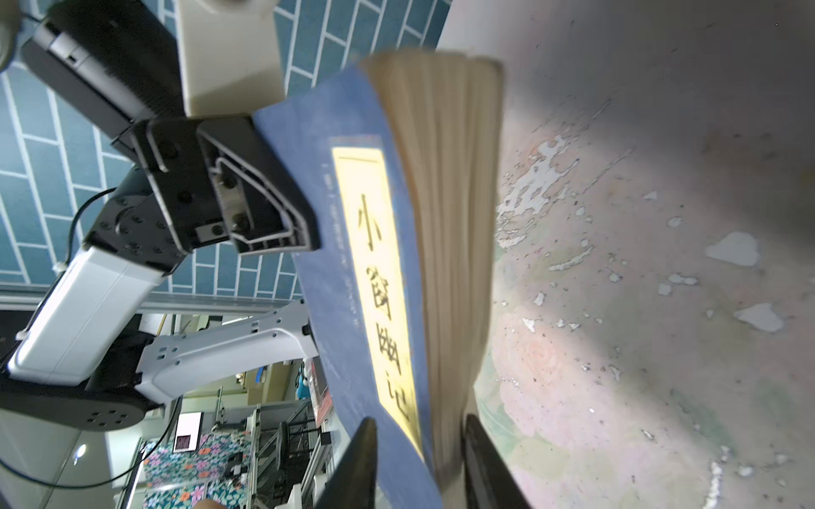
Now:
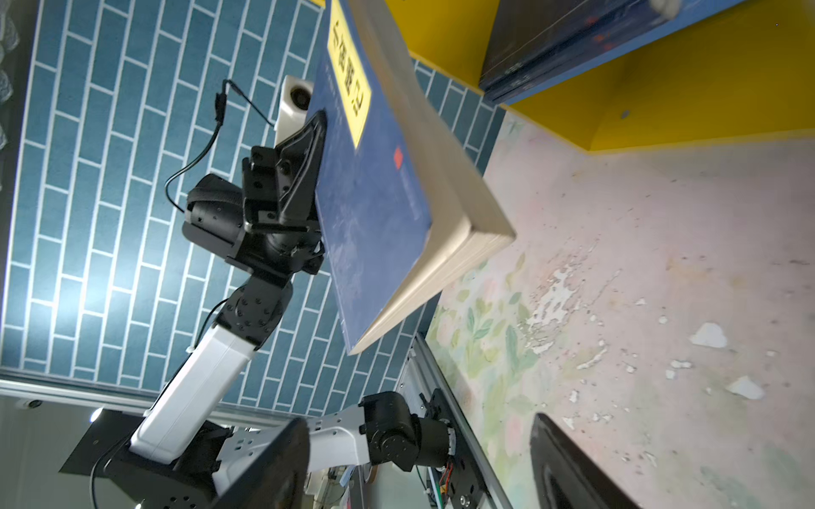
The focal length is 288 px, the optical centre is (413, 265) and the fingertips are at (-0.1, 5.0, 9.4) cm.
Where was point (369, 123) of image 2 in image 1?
out of view
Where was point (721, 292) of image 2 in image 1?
[776, 192]
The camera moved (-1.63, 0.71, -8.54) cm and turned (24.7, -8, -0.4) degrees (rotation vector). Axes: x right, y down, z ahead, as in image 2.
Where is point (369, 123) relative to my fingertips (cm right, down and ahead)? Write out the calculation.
Match in image 1: out of view, so can't triangulate
Estimated depth ≈ 13.0 cm
Right of the camera ≈ -2.0 cm
Down from the camera ≈ -6.1 cm
Offset = (right, down, depth) - fingertips = (-2.0, -6.1, 13.0) - (-0.1, 5.0, 9.4) = (-1.9, -11.1, 3.6) cm
Would the fingertips close on that exact spot? no
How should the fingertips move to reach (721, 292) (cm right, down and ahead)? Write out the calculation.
Match in image 1: (776, 192)
Lens distortion: small
Corrected for the turn = (776, 192) rotated by (-24.7, 8, 0.4) degrees = (894, 320)
Disparity in x = 894 - 721 = 173 px
Pixels from centre = 894 - 413 = 481 px
Depth = (focal length * move right - pixels from centre * move ahead) / disparity = (288 * (-1.63) - 481 * (-8.54)) / 173 = (-469.44 - (-4107.74)) / 173 = 3638.3 / 173 = 21.0 cm
Right of the camera ≈ 22.6 cm
Down from the camera ≈ 1.8 cm
Offset = (right, down, depth) - fingertips = (22.6, 1.8, 21.0) - (-0.1, 5.0, 9.4) = (22.7, -3.2, 11.6) cm
Would the fingertips close on that exact spot? no
